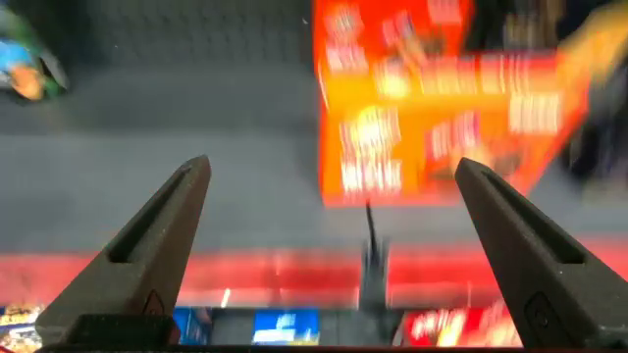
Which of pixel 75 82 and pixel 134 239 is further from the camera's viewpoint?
pixel 75 82

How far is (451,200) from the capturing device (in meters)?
0.273

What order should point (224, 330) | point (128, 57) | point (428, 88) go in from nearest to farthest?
point (428, 88) < point (128, 57) < point (224, 330)

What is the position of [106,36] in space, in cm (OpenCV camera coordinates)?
(-26.8, -18.1, 41.1)

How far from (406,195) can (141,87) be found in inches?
13.07

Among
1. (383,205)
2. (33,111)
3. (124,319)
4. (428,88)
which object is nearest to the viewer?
(124,319)

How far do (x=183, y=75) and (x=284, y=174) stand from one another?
21.4cm

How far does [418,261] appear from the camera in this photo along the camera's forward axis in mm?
241

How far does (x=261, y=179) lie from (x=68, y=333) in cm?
23.4

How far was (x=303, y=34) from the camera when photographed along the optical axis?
16.22 inches

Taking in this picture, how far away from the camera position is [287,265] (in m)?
0.243

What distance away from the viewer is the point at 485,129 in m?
0.225

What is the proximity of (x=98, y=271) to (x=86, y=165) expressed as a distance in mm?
286

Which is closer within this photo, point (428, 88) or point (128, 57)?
point (428, 88)

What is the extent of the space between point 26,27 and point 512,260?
47.5 cm

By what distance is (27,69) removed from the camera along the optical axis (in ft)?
1.144

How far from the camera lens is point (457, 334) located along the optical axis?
19.39 inches

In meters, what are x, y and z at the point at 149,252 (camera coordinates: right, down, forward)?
(-0.040, 0.019, 0.078)

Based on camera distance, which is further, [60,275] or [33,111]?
[33,111]

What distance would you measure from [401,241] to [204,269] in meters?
0.154

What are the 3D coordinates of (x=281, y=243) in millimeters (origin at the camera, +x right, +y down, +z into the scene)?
(-24, 53, 248)

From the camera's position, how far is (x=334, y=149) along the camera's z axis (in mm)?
235

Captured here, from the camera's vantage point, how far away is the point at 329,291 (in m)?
0.246
